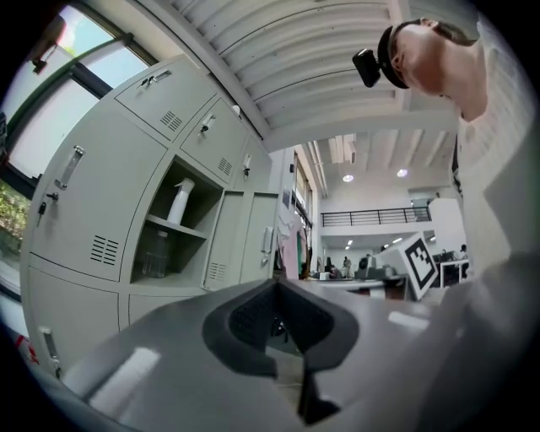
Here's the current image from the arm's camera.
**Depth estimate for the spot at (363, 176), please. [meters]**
4.930 m

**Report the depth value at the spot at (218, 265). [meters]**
0.440 m

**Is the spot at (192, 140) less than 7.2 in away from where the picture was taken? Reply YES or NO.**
NO

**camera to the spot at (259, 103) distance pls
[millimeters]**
1297 mm

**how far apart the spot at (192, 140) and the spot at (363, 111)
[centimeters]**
178.7 cm

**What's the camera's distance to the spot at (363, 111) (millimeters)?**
1044 mm

